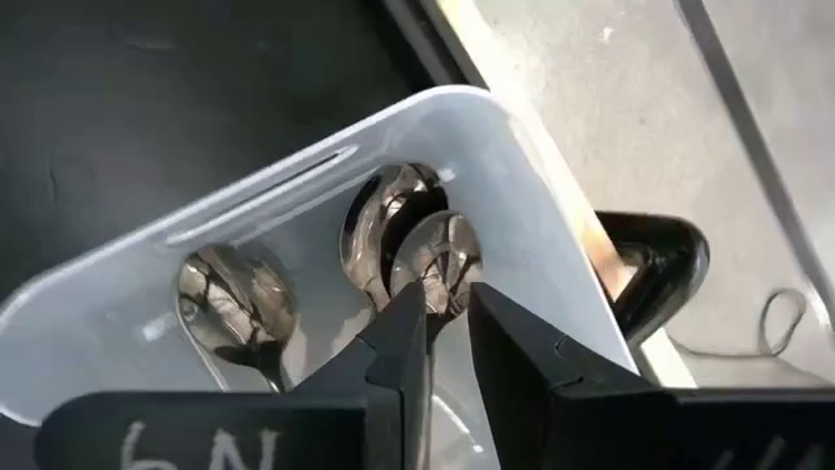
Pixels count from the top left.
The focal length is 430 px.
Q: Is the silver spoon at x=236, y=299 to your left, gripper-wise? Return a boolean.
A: true
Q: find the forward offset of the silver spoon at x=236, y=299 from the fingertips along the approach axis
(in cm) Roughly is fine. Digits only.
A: 4
